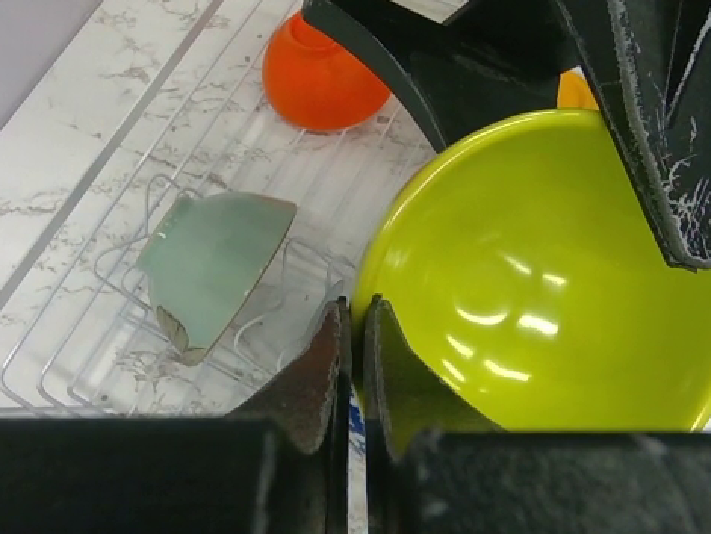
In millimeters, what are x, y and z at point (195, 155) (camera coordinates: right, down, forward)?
(-136, -96, 503)

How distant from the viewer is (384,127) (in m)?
0.49

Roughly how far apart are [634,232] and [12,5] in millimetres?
539

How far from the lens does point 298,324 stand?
1.456 ft

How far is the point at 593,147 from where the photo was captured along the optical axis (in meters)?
0.16

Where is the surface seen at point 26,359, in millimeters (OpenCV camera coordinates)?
(-251, 70, 458)

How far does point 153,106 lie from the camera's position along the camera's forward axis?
1.723ft

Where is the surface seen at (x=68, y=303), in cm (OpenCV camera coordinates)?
(-22.5, 2.8, 47.0)

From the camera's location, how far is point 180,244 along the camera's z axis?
1.137ft

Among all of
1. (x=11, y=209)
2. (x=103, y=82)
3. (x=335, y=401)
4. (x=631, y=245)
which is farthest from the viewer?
(x=103, y=82)

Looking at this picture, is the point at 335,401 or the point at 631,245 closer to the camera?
the point at 335,401

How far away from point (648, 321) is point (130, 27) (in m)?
0.55

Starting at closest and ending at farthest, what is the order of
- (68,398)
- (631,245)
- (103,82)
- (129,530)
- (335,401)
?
(129,530) < (335,401) < (631,245) < (68,398) < (103,82)

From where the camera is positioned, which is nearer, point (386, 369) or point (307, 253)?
point (386, 369)

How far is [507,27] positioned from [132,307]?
14.36 inches

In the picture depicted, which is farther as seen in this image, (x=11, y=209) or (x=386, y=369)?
(x=11, y=209)

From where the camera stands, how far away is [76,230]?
491 mm

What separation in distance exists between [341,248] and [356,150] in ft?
0.29

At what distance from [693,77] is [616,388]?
9.3 cm

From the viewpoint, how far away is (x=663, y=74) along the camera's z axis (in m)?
0.14

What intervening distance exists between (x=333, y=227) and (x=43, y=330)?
9.41 inches

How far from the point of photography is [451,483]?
33 mm

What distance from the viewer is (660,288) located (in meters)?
0.17
